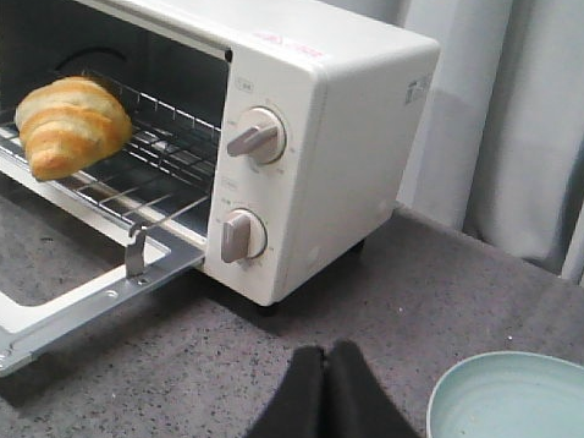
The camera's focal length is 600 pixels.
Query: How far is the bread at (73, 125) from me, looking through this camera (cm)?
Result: 44.1cm
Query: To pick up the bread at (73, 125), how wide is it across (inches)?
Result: 3.1in
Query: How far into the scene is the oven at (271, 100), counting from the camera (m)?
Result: 0.375m
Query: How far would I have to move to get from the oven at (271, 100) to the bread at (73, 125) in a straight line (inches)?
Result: 6.5in
